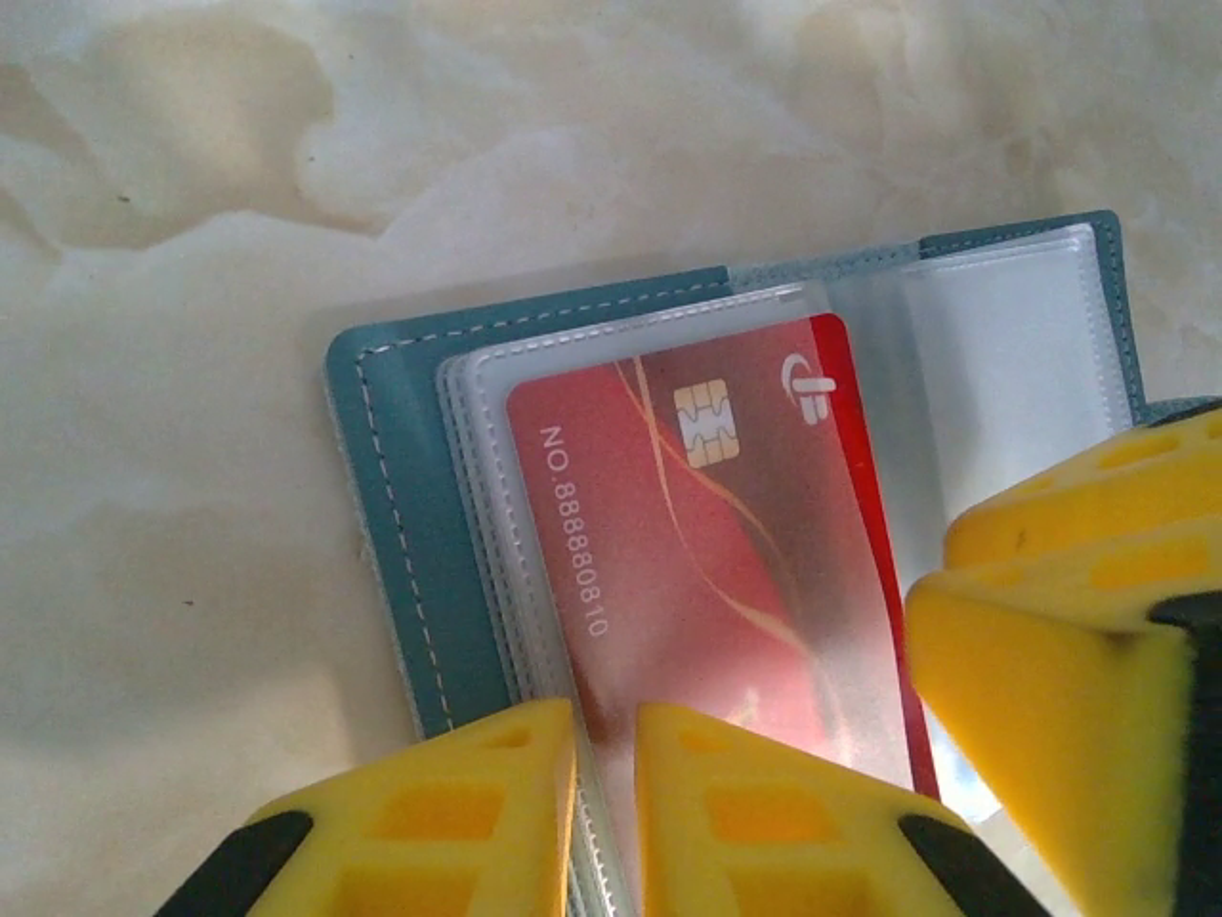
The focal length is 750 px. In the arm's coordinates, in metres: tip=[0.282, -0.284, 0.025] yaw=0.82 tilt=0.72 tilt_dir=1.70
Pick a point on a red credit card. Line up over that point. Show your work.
Red credit card: pixel (707, 554)
Spot straight below the gripper: (599, 736)
Gap right in the image ~ 0.014 m
Gap up in the image ~ 0.023 m
Image right, in the arm's axes = (cos(yaw), sin(yaw)) = (cos(0.82), sin(0.82)) = (0.682, 0.731)
Image up, in the arm's axes = (-sin(yaw), cos(yaw)) = (-0.731, 0.682)
Move = gap right * image right + gap up * image up = 0.014 * (0.682, 0.731) + 0.023 * (-0.731, 0.682) = (-0.007, 0.026) m
Goal = tip + move = (0.282, -0.284) + (-0.007, 0.026) = (0.275, -0.258) m
Length of the move = sqrt((-0.007)**2 + 0.026**2) = 0.027 m
Lined up before moving (within 0.02 m)? 0.027 >= 0.02, so no
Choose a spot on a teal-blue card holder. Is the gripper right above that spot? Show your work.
Teal-blue card holder: pixel (394, 516)
Spot straight below the gripper: (599, 736)
Gap right in the image ~ -0.025 m
Gap up in the image ~ 0.028 m
Image right, in the arm's axes = (cos(yaw), sin(yaw)) = (cos(0.82), sin(0.82)) = (0.682, 0.731)
Image up, in the arm's axes = (-sin(yaw), cos(yaw)) = (-0.731, 0.682)
Move = gap right * image right + gap up * image up = -0.025 * (0.682, 0.731) + 0.028 * (-0.731, 0.682) = (-0.038, 0.001) m
Goal = tip + move = (0.282, -0.284) + (-0.038, 0.001) = (0.244, -0.283) m
Length of the move = sqrt((-0.038)**2 + 0.001**2) = 0.038 m
Lined up (within 0.02 m)? 0.038 >= 0.02, so no
